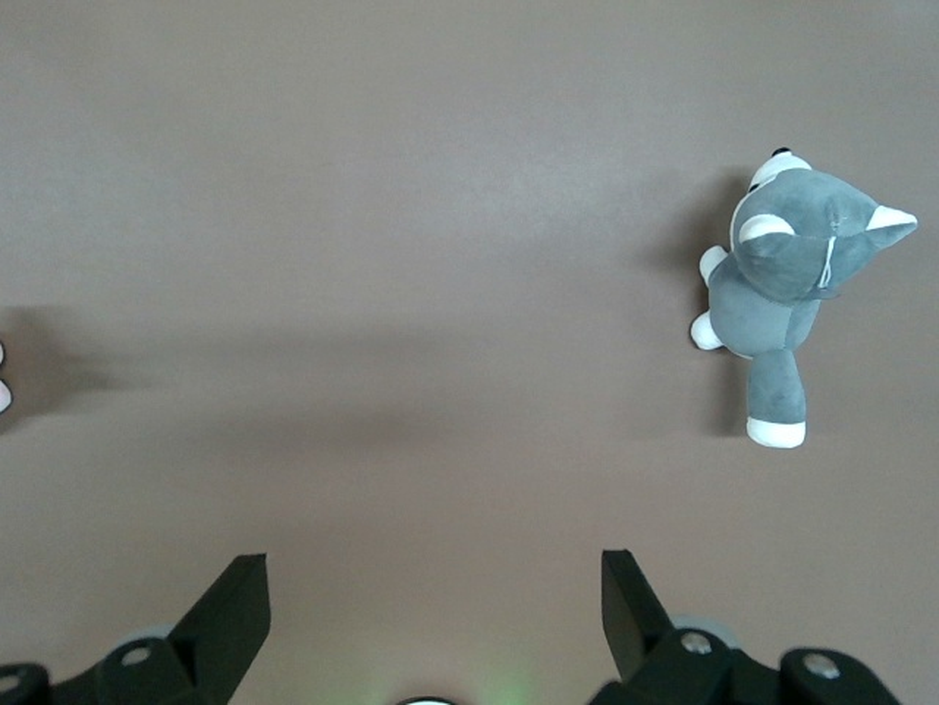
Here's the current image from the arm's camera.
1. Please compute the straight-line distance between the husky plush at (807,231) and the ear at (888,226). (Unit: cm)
6.8cm.
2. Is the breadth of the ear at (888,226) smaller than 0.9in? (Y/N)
N.
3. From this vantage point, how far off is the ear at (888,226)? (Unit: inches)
18.2in.
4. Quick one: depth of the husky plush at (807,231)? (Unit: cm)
46.0cm.
